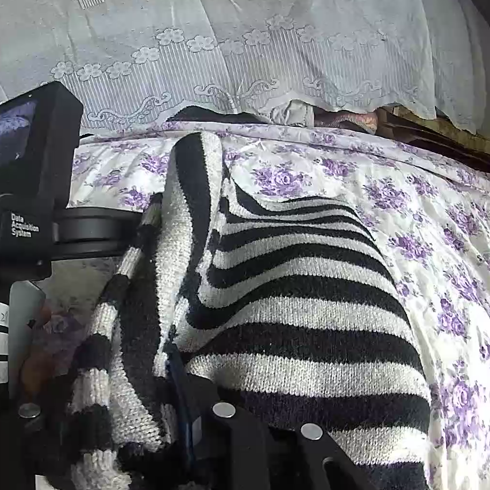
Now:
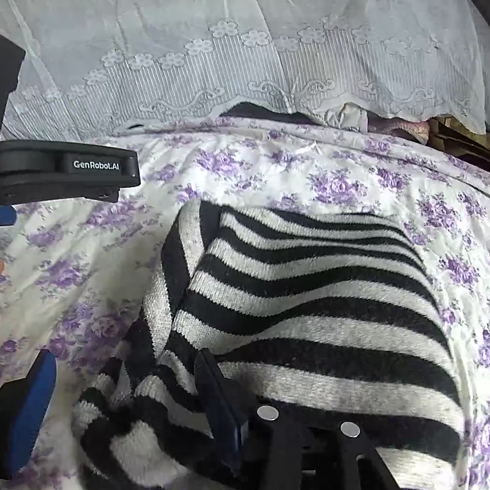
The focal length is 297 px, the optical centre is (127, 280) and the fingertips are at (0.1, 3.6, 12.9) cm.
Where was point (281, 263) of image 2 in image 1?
[235, 248]
